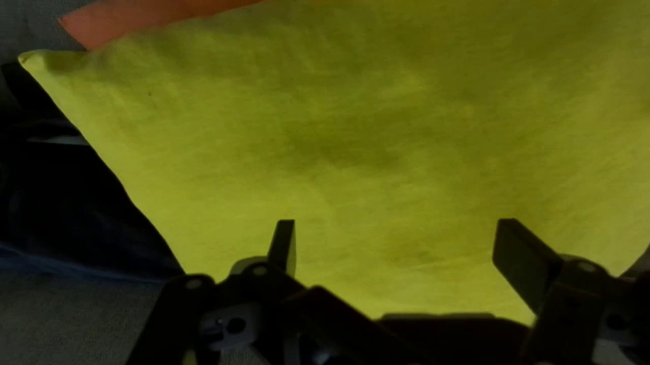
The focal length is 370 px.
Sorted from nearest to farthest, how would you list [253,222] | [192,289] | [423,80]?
[192,289]
[423,80]
[253,222]

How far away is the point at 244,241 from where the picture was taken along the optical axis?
0.24 m

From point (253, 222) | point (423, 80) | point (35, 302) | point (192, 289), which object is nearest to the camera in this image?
point (192, 289)

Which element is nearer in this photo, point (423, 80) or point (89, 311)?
point (423, 80)

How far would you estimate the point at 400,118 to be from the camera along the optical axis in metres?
0.20

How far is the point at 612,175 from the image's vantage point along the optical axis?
22.9cm

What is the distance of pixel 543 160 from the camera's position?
0.691 feet

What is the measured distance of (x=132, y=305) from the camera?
16.61 inches

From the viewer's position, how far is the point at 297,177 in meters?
0.21

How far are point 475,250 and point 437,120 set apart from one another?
0.274 feet

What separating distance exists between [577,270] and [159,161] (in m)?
0.21

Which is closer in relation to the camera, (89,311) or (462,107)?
(462,107)

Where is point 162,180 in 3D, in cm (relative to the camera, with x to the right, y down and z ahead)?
(-10.0, -0.2, 22.7)

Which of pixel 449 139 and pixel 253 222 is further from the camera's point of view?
pixel 253 222

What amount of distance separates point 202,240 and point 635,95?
0.901 feet

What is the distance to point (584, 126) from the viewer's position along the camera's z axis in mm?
209

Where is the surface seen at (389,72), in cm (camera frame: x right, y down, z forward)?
(3.2, -5.8, 19.2)

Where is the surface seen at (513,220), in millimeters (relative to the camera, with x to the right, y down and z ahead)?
(76, 15, 153)

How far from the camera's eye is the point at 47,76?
0.22m

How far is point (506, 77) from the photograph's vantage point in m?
0.20

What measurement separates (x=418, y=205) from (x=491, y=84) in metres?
0.07

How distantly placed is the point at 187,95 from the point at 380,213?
0.13 metres

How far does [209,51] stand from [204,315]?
0.15m
